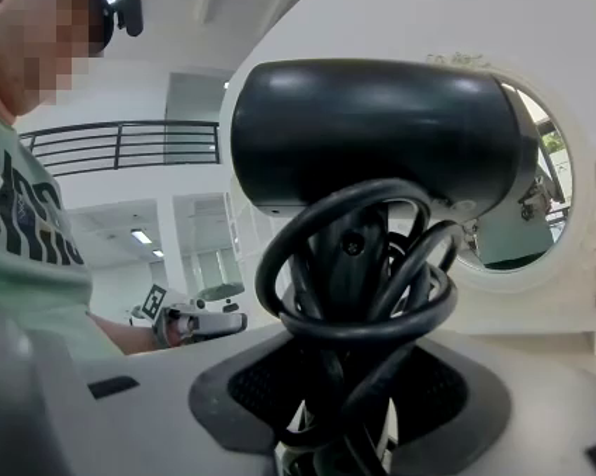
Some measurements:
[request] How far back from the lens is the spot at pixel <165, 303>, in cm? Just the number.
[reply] 31.9
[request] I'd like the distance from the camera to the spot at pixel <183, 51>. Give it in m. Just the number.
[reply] 3.039
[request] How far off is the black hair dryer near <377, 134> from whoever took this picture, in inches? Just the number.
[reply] 2.8
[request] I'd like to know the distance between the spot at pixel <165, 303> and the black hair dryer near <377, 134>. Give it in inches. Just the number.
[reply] 14.8
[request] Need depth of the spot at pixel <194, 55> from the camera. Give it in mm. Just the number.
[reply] 3171
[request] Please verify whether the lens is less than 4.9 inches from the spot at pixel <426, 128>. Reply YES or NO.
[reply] YES.
